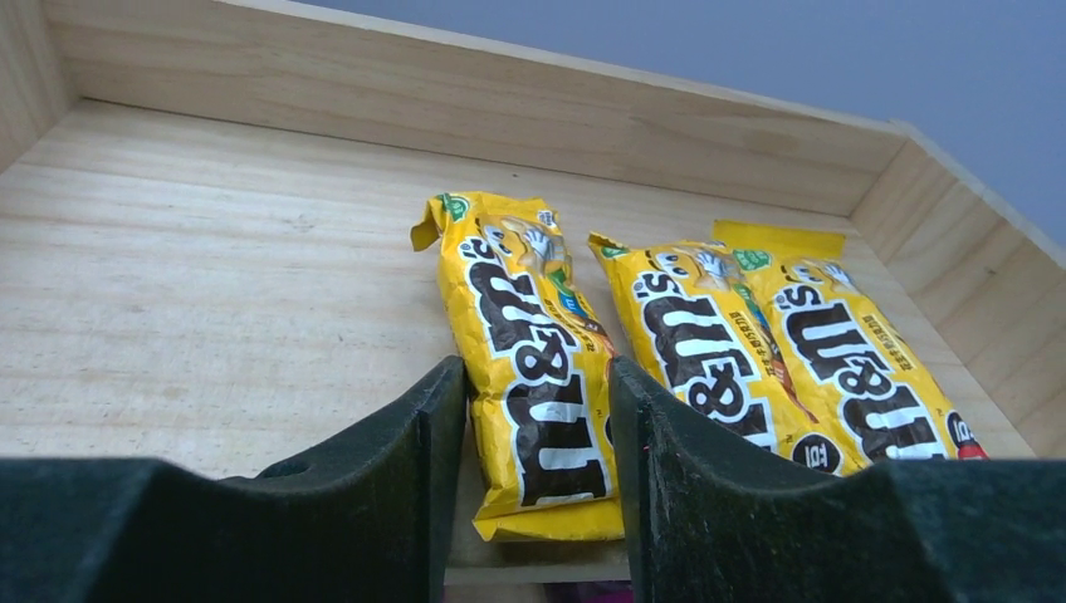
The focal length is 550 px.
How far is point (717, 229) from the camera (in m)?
0.227
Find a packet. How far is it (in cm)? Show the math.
Position in the image: (531, 336)
Edge pixels: (470, 379), (613, 348)
Apparent span = sqrt((613 - 470)**2 + (379 - 348)**2) = 146 px
Actual span ~ 4.1 cm
Depth = focal length * actual span / apparent span = 550 * 4.1 / 146 = 15.4 cm
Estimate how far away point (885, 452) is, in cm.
16.0
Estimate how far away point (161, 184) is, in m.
0.197
